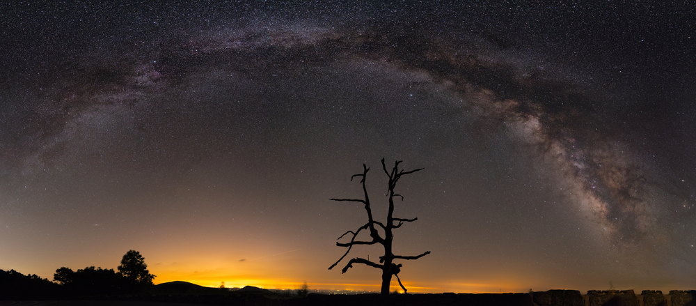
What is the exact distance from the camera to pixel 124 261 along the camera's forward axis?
58.7 meters

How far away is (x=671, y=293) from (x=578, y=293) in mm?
2859

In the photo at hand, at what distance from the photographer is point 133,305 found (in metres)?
24.3

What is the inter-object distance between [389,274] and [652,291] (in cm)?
800

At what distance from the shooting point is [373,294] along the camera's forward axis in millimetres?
10750

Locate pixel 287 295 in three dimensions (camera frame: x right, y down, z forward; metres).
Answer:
(-4.31, 10.17, 28.56)

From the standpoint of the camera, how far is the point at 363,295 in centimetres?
1102

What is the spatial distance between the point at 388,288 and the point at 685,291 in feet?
29.1

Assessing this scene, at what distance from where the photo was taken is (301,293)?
29.2 metres

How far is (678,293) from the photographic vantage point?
390 inches

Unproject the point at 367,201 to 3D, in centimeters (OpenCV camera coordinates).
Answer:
(80, 200, 1662)

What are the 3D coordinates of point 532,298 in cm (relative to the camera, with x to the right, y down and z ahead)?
(432, 341, 934)

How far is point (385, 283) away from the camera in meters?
15.1

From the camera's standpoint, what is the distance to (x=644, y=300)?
31.3 ft

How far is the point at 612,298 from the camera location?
30.8 ft
